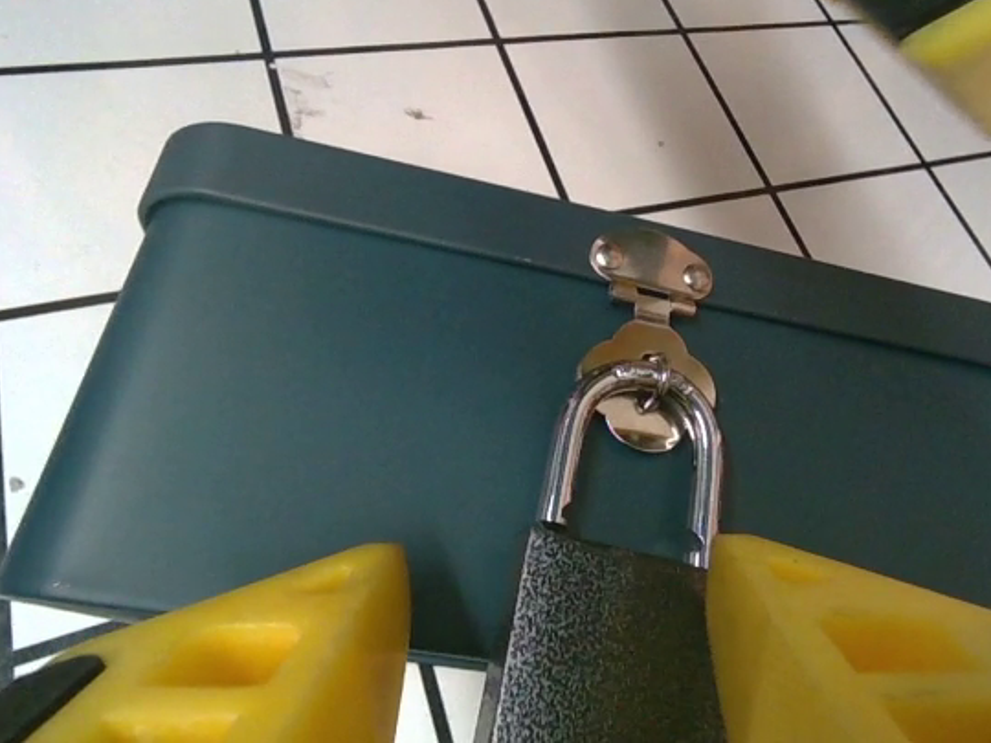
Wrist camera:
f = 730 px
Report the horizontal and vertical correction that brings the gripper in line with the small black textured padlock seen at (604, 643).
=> right by 0.6 cm / down by 0.2 cm
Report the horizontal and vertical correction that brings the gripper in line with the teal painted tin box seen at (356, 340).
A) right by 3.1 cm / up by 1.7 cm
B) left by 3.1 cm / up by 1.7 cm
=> B
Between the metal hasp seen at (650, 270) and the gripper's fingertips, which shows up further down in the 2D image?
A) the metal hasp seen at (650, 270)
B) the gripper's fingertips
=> B
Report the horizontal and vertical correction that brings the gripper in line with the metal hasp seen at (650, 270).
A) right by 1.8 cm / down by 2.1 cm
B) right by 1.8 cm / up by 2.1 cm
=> B
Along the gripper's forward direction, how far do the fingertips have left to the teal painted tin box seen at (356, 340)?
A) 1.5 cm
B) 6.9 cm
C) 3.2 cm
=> C
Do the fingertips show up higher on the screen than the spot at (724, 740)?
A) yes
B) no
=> A
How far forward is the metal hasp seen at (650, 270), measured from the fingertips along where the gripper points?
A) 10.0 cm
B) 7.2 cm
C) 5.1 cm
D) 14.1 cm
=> C
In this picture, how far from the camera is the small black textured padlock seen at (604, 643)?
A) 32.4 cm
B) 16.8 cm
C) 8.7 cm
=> C
